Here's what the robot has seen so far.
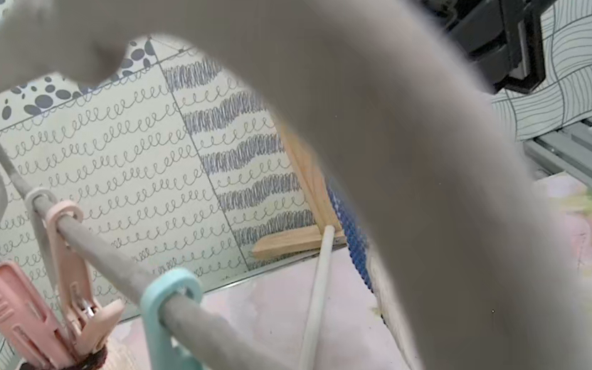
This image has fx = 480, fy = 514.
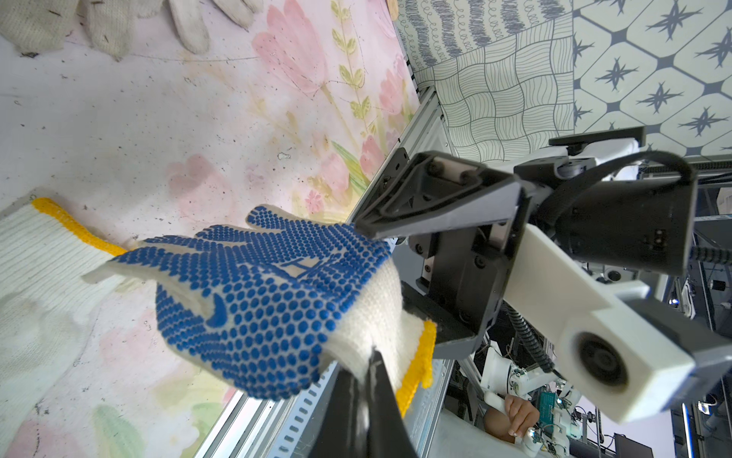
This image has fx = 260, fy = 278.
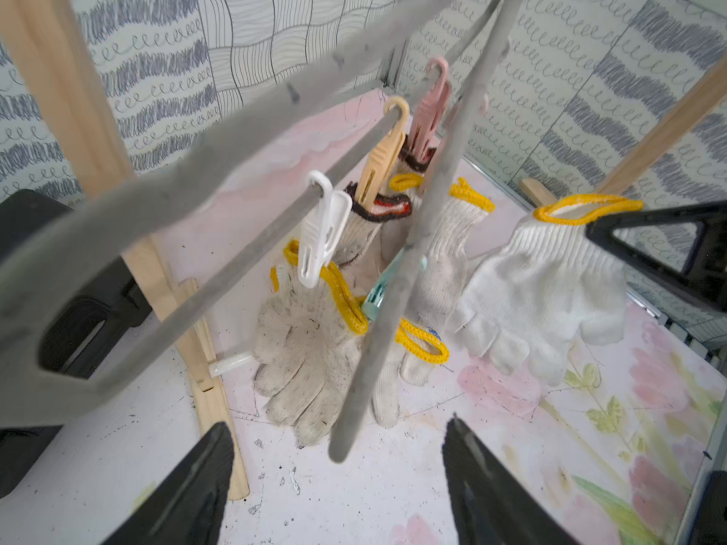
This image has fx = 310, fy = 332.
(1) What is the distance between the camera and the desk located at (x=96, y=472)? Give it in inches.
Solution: It's roughly 10.5 in from the lens.
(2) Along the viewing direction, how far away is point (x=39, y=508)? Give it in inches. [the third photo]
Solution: Maybe 9.7 in.
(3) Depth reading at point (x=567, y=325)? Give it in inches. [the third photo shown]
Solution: About 10.8 in.
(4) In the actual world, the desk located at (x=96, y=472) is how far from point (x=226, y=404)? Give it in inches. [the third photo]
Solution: I'd say 4.8 in.
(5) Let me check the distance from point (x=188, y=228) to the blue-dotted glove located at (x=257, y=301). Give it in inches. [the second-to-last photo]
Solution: Looks like 7.9 in.
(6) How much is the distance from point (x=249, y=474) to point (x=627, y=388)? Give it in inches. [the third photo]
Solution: ~18.3 in
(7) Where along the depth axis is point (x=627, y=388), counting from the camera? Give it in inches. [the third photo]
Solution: Somewhere near 16.6 in.
